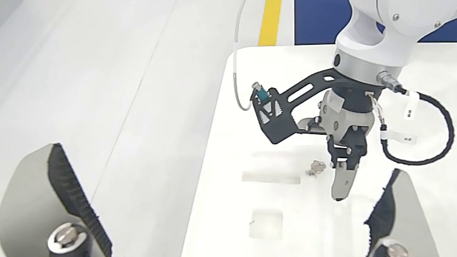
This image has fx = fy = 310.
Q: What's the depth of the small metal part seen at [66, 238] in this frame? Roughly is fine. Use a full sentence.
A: The small metal part seen at [66, 238] lies at roughly 83 mm from the camera.
